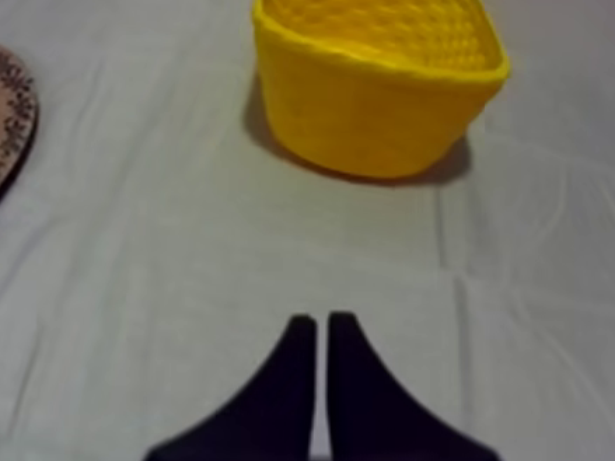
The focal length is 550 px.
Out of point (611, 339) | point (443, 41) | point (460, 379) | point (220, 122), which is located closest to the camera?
point (460, 379)

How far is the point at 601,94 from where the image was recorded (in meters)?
0.584

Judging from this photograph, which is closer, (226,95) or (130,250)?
(130,250)

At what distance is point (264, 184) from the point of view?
37.4 cm

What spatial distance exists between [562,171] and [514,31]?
9.48 inches

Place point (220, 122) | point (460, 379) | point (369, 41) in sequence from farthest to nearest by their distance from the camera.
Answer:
point (369, 41)
point (220, 122)
point (460, 379)

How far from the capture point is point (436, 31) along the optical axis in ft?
1.532

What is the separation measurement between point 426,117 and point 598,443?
0.771 feet

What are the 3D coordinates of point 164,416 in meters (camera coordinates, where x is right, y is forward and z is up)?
(-0.072, 0.255, -0.093)

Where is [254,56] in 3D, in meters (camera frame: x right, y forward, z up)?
(-0.050, 0.482, 0.159)

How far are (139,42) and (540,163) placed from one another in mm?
384

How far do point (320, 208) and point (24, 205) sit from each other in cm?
20.1

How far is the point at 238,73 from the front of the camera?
46.0 centimetres

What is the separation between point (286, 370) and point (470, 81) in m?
0.267

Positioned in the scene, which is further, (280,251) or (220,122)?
(220,122)

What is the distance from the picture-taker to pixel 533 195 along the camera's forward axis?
1.388 ft

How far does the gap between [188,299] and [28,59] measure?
0.296 meters

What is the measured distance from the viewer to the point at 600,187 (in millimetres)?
452

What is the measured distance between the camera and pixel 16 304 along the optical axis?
0.277 meters

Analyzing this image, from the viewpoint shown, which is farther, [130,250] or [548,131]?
[548,131]

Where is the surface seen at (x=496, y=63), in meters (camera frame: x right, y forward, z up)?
(0.131, 0.351, 0.117)

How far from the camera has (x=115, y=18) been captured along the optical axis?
494mm

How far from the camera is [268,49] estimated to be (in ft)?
1.061
